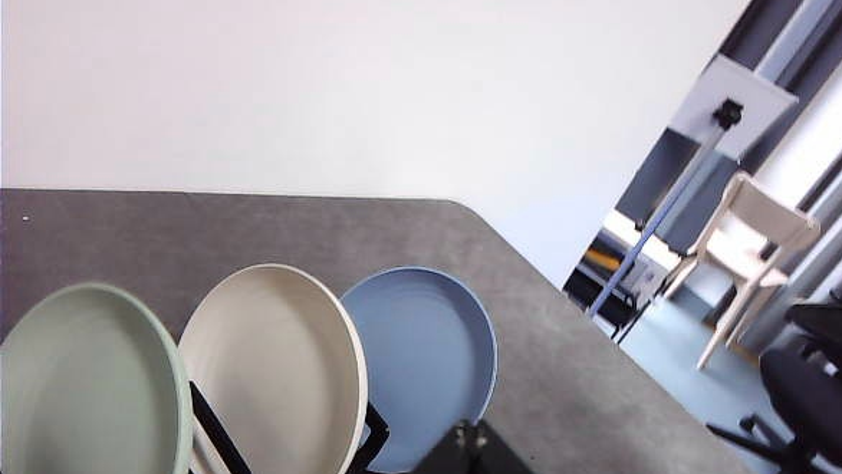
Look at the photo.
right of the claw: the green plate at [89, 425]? no
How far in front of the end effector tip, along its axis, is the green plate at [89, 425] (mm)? 254 mm
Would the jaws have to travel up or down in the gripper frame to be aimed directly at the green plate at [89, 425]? down
